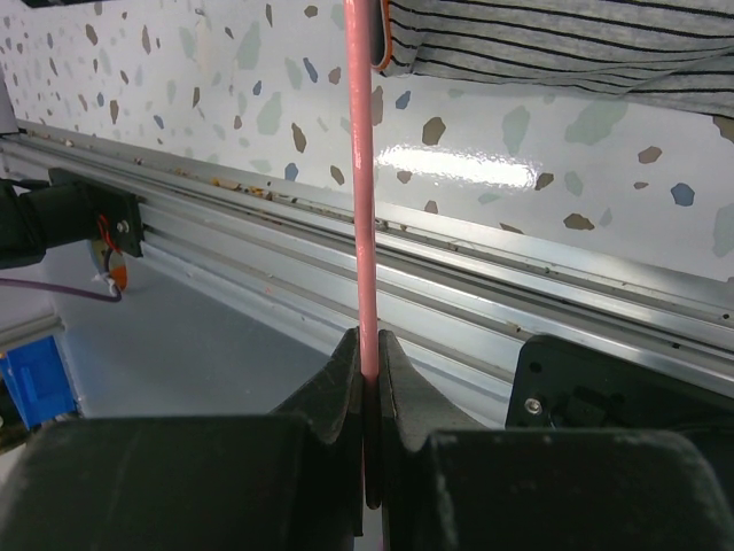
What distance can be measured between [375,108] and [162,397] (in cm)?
51.3

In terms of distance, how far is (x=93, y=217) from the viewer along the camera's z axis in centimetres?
49.7

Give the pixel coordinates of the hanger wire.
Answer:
[365,207]

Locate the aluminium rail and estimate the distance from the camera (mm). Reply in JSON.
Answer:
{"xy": [482, 287], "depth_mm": 259}

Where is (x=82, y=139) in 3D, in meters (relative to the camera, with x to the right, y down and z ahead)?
(-0.343, -0.167, 0.520)

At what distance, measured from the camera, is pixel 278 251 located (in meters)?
0.351

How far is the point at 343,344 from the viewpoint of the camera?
0.123 m

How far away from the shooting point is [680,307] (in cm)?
19.9

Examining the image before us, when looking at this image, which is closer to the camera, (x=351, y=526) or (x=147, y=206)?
(x=351, y=526)

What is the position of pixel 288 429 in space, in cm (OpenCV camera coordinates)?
(-0.7, 1.1, 3.4)

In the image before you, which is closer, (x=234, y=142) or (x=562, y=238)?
(x=562, y=238)

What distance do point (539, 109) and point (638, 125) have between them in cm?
4.2

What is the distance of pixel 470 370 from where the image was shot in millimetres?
274

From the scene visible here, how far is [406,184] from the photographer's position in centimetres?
26.0

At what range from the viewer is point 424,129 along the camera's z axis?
9.48 inches

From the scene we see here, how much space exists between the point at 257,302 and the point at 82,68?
30.6cm

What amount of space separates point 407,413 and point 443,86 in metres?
0.195

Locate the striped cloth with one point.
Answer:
(551,39)

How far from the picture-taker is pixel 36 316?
2.452ft

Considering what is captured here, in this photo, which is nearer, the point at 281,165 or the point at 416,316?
the point at 416,316
